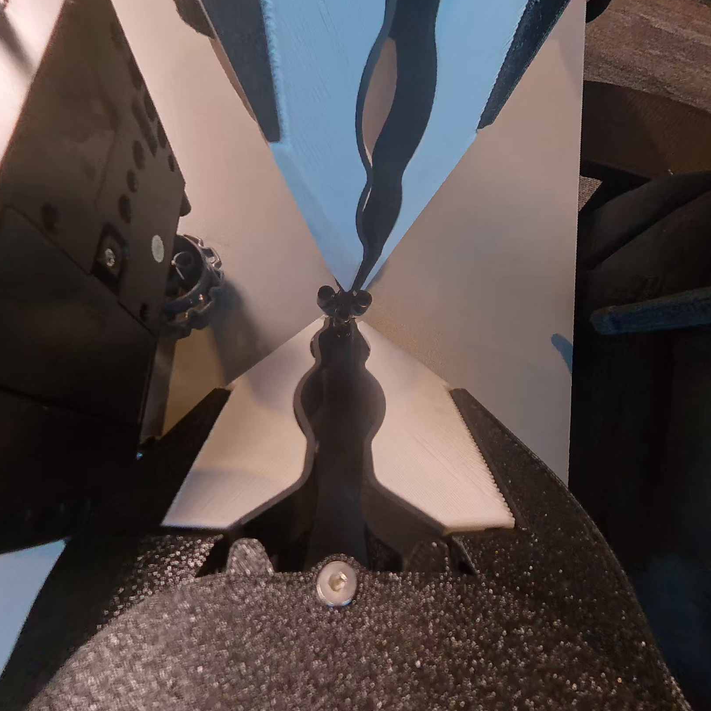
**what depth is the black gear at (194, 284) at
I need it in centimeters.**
About 14.0 centimeters from the camera.

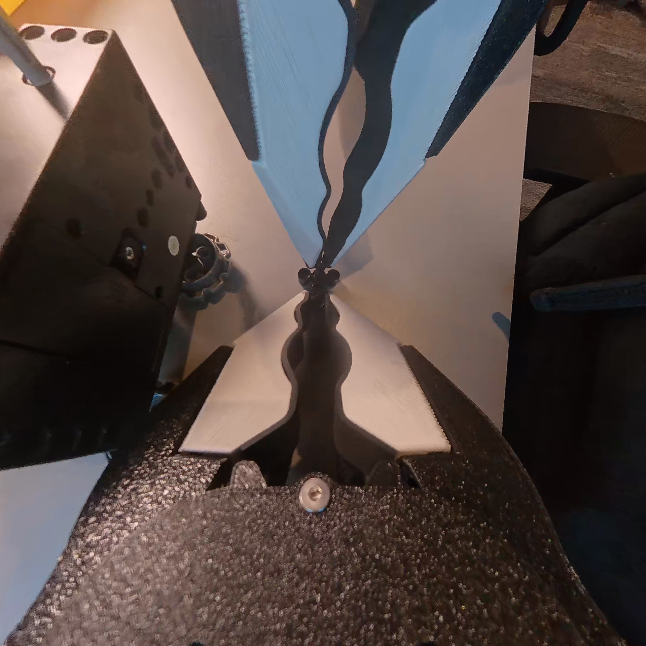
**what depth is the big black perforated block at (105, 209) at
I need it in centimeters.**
About 7.1 centimeters from the camera.

